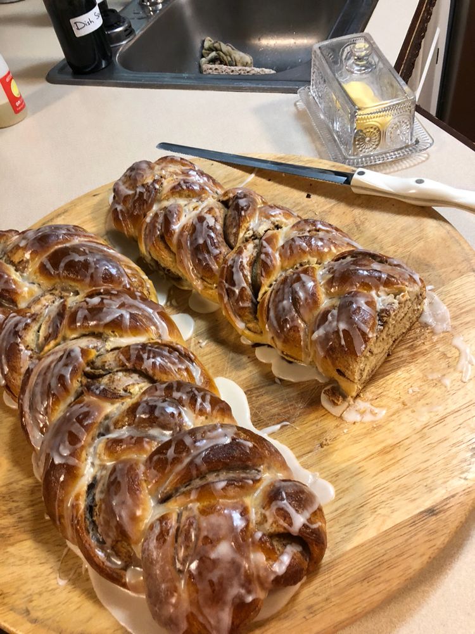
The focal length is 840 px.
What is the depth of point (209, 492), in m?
0.567
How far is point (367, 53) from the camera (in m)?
0.900
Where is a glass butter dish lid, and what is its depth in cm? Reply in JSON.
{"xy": [361, 103], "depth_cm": 86.2}
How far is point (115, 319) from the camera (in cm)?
66.7
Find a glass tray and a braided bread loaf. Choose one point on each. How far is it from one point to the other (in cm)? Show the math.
Glass tray: pixel (366, 159), depth ≈ 87.3 cm
Braided bread loaf: pixel (270, 268), depth ≈ 70.1 cm
Offset in the image plane ≈ 16.3 cm
Depth offset = 87.3 - 70.1 = 17.2 cm
Total distance = √(offset in the image plane² + depth offset²) = √(16.3² + 17.2²) = 23.7 cm
